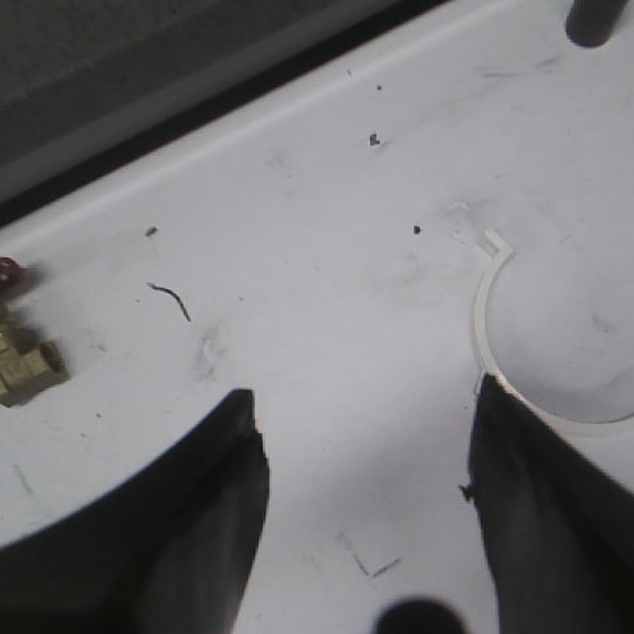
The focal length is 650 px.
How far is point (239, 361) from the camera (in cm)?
36.8
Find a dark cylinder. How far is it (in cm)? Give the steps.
Position in the image: (587, 20)
Edges: (565, 23), (614, 23)
Size in pixels = 614 − 565 = 49 px
Actual size ≈ 2.9 cm
Distance from the camera = focal length × actual size / size in pixels = 650 × 2.9 / 49 = 38.5 cm
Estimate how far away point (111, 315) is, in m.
0.376
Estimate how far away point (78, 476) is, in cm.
35.4
